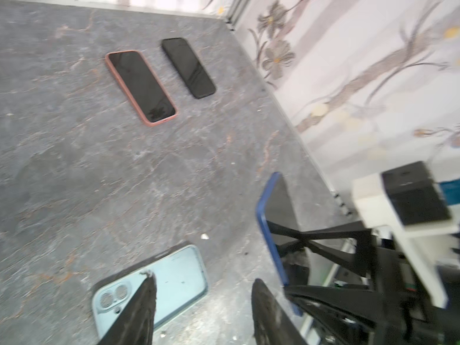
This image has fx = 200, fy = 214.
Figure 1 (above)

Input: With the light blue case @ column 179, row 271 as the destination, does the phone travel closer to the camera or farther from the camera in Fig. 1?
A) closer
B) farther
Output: A) closer
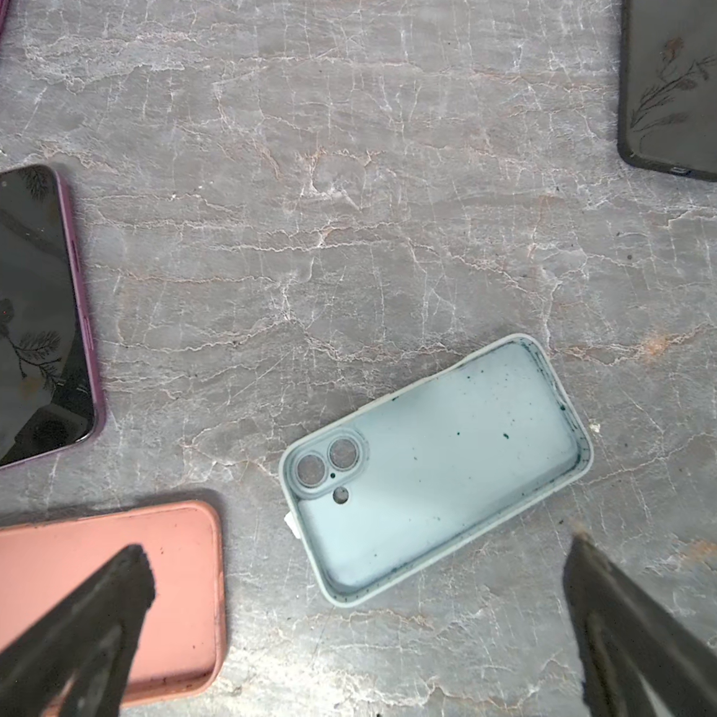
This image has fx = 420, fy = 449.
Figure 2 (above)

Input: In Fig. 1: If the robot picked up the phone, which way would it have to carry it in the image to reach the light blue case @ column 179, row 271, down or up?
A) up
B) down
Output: B) down
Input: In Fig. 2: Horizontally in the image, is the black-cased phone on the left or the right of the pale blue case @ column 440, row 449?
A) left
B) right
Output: B) right
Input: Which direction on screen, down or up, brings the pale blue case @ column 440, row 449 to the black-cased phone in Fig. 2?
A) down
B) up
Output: B) up
